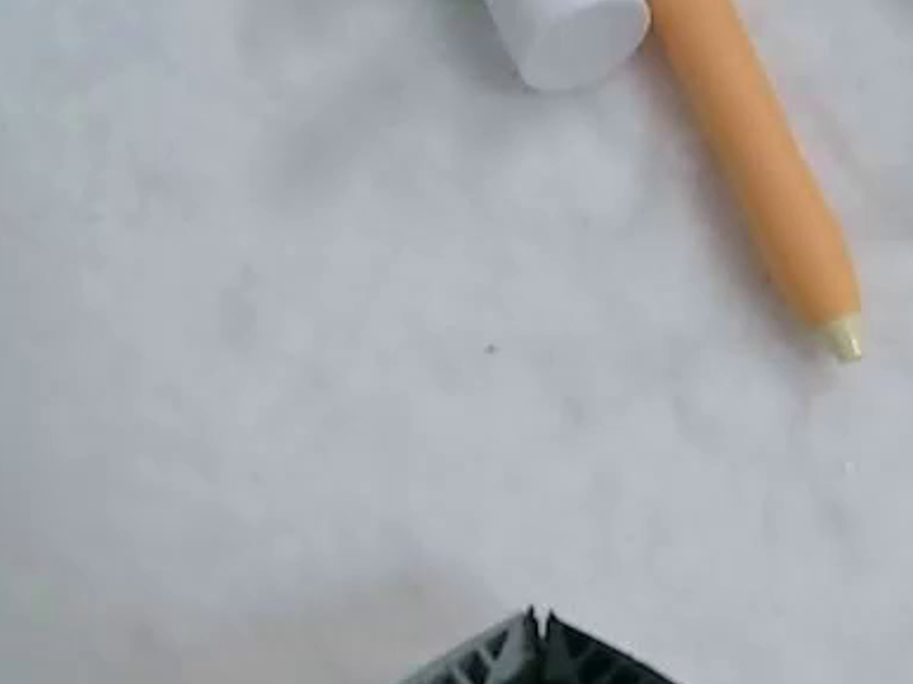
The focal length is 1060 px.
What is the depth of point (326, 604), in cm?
14.4
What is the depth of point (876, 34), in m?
0.160
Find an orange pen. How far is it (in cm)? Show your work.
Pixel: (699, 27)
Endpoints: (701, 125), (771, 92)
Apparent size = √((771 - 701)² + (125 - 92)²) = 77 px
Actual size ≈ 1.1 cm
Distance from the camera = focal length · actual size / apparent size = 1060 · 1.1 / 77 = 15.1 cm
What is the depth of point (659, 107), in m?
0.158
